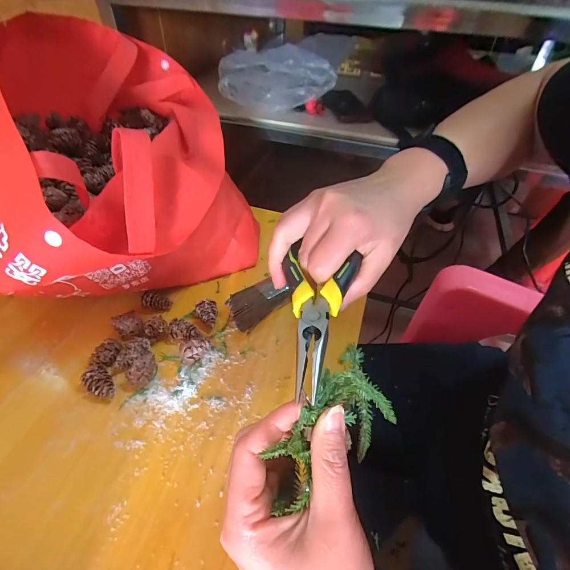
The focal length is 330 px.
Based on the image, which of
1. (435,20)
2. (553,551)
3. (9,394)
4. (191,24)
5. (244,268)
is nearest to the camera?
(553,551)

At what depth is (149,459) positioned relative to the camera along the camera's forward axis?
27.4cm

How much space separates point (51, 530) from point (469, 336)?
0.492 m

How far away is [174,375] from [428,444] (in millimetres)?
275

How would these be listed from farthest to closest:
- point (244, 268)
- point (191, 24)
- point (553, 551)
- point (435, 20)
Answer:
point (191, 24)
point (435, 20)
point (244, 268)
point (553, 551)

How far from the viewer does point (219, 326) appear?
1.220 ft

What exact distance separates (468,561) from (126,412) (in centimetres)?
32.7

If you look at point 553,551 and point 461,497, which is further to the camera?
point 461,497

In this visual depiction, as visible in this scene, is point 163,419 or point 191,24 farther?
point 191,24

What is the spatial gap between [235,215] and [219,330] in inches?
5.72

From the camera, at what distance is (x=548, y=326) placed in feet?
0.664

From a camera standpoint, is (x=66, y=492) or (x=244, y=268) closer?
(x=66, y=492)

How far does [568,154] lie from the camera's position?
0.308 meters

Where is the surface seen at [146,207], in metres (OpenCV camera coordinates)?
(-0.114, -0.064, 0.273)

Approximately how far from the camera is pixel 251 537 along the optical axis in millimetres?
149

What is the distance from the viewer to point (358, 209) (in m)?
0.225

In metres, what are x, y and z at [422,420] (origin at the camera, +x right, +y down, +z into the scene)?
(0.150, 0.148, 0.363)

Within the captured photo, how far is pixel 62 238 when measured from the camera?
23.6cm

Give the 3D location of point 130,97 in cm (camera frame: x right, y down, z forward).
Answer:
(-21.8, -26.5, 46.9)

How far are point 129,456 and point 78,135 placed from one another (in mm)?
402

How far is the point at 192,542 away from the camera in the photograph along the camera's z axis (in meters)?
0.238

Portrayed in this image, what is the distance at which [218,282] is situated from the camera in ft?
1.386

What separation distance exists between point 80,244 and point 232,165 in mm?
696
